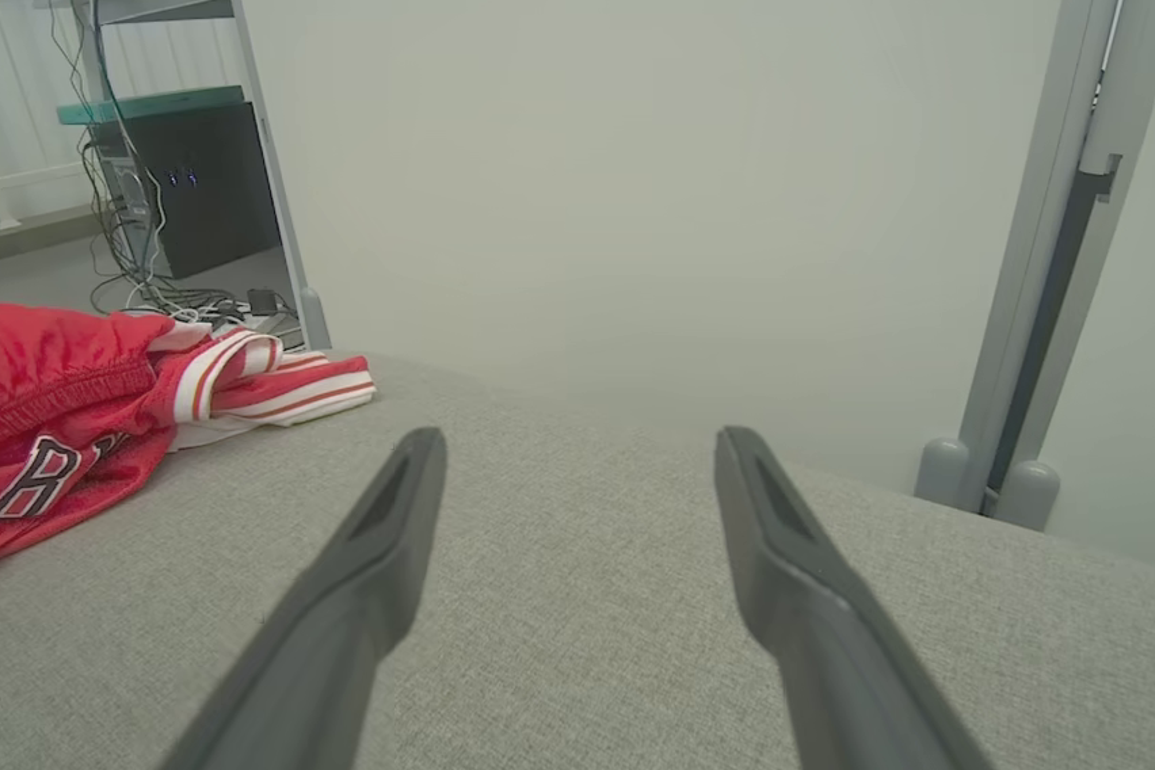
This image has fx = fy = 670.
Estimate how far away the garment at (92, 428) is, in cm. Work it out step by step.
Real size ≈ 11.5 cm
Opposite edges: (37, 308), (124, 497)
Size in pixels = √((124 − 37)² + (497 − 308)²) = 208 px
Distance from the camera = focal length × real size ÷ size in pixels = 670 × 11.5 ÷ 208 = 37.0 cm
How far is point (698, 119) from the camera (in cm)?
64.3
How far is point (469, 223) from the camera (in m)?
0.871
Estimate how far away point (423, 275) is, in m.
0.964
